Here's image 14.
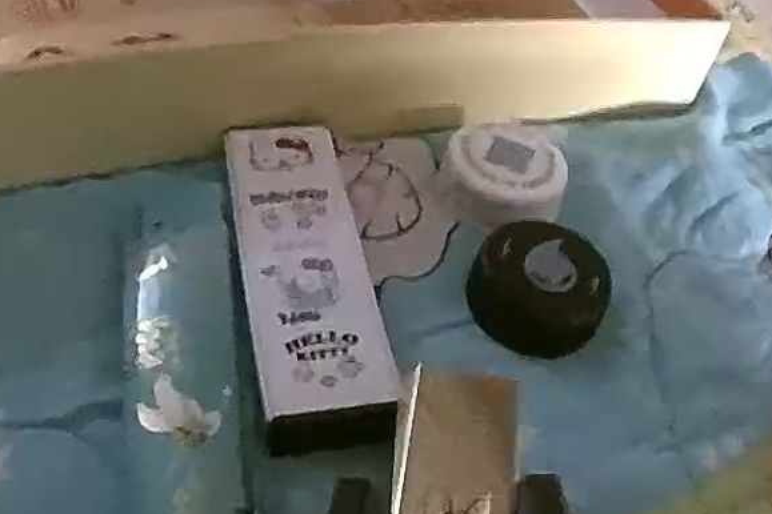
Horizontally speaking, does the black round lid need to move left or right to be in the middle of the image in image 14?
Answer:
left
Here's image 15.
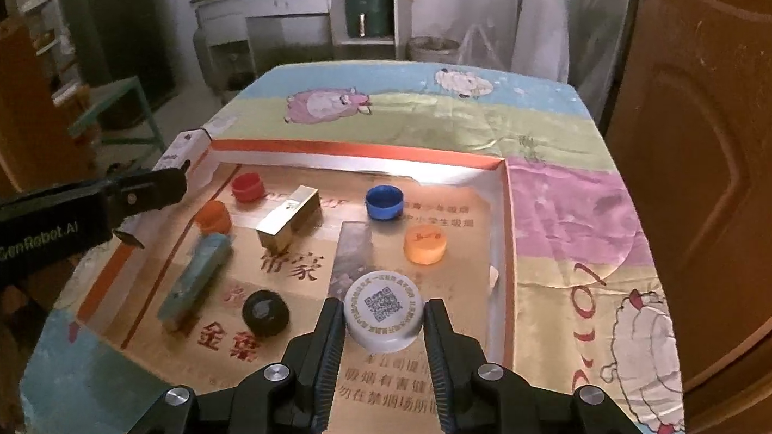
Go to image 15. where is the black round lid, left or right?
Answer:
left
